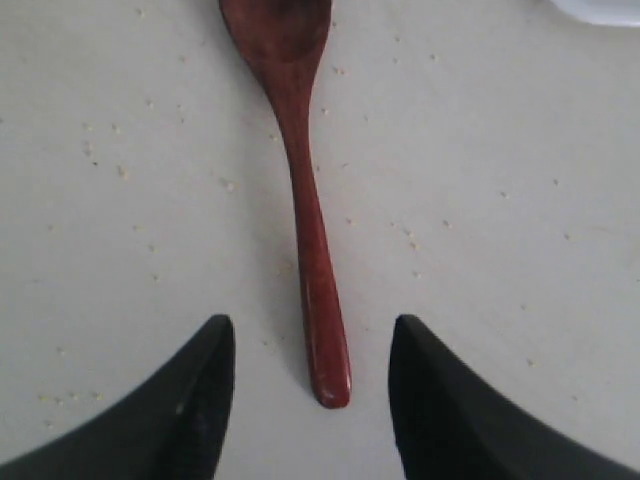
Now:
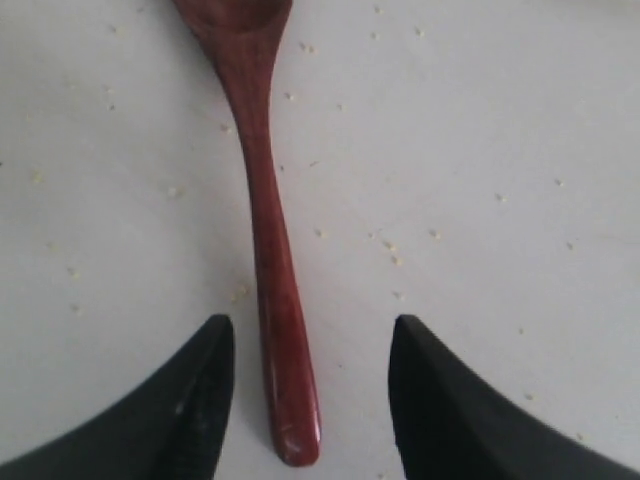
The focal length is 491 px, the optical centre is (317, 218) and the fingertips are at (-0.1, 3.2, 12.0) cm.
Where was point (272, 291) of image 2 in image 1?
[311, 267]
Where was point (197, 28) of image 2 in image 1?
[250, 59]
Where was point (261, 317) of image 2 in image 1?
[302, 287]
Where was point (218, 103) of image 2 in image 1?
[267, 118]
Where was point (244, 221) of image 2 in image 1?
[288, 211]
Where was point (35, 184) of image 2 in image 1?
[122, 180]
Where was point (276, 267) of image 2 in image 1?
[314, 249]
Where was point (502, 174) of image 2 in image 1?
[506, 175]
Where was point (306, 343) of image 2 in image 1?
[339, 309]
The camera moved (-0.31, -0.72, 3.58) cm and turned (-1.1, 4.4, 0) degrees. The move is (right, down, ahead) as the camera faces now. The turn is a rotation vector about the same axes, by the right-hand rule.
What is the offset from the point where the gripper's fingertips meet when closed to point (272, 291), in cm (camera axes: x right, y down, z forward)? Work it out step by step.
Match in image 1: (311, 267)
Lens distortion: small
With the camera's turn undone = (311, 267) rotated by (1.1, -4.4, 0) degrees = (273, 258)
Disparity in y = 258 - 291 = -33 px
Pixels from centre = 258 - 218 = 40 px
Depth = (focal length · move down - pixels from centre · move ahead) / disparity = (491 · (-0.72) - 40 · 3.58) / (-33) = (-353.52 - 143.2) / (-33) = -496.72 / (-33) = 15.1 cm
Right of the camera = (x - centre x) · depth / focal length = (272 - 317) · 15.1 / 491 = -1.4 cm
Down from the camera = (y - centre y) · depth / focal length = (291 - 218) · 15.1 / 491 = 2.2 cm
From the fingertips = (right, down, depth) - fingertips = (-1.4, 2.2, 15.1) - (-0.1, 3.2, 12.0) = (-1.3, -1.0, 3.1) cm
Would the fingertips close on that exact spot? no
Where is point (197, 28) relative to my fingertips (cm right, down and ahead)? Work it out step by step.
Match in image 1: (250, 59)
Lens distortion: small
With the camera's turn undone = (250, 59) rotated by (1.1, -4.4, 0) degrees = (211, 46)
Disparity in y = 46 - 28 = 18 px
Pixels from centre = 46 - 218 = -172 px
Depth = (focal length · move down - pixels from centre · move ahead) / disparity = (491 · (-0.72) - (-172) · 3.58) / 18 = (-353.52 - (-615.76)) / 18 = 262.24 / 18 = 14.6 cm
Right of the camera = (x - centre x) · depth / focal length = (197 - 317) · 14.6 / 491 = -3.6 cm
Down from the camera = (y - centre y) · depth / focal length = (28 - 218) · 14.6 / 491 = -5.6 cm
From the fingertips = (right, down, depth) - fingertips = (-3.6, -5.6, 14.6) - (-0.1, 3.2, 12.0) = (-3.5, -8.8, 2.6) cm
Would the fingertips close on that exact spot? no
